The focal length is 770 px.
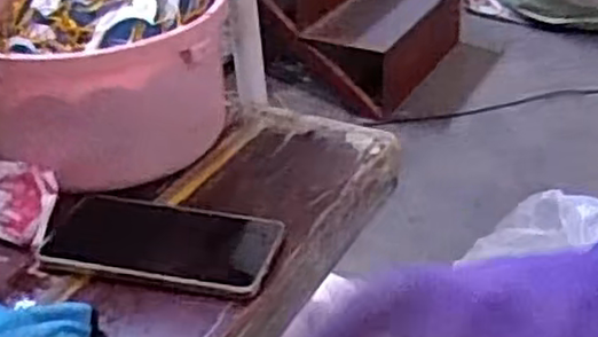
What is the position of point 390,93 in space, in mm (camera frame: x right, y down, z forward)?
(270, -221, 2243)

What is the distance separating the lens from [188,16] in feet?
2.00

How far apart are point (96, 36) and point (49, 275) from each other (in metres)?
0.19

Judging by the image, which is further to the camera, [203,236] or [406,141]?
[406,141]

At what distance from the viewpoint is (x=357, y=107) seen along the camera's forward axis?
219.6 centimetres

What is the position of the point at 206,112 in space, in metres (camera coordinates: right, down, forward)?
(-0.076, -0.048, 0.667)

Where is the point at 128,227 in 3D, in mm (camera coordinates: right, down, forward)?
(-131, 45, 632)

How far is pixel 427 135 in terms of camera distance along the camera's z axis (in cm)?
207.2

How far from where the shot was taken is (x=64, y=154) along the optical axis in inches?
25.08

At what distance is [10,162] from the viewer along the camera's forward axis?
0.64 metres

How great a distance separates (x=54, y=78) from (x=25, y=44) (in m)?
0.08

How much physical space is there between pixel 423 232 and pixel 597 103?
0.71 m

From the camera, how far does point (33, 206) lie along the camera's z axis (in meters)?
0.61

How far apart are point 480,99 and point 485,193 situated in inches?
12.85

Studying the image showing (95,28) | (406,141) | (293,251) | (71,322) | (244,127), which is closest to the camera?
(71,322)

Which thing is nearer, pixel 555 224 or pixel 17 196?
pixel 17 196

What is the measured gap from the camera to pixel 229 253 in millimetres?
640

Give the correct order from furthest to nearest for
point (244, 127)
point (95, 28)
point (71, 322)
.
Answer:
point (244, 127) > point (95, 28) > point (71, 322)

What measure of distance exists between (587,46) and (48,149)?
223.3 cm

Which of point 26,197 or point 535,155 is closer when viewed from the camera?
point 26,197

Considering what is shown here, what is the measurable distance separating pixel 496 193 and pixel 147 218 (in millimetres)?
1497

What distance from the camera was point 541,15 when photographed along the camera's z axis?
2.63 metres

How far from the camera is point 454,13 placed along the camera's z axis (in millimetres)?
2467
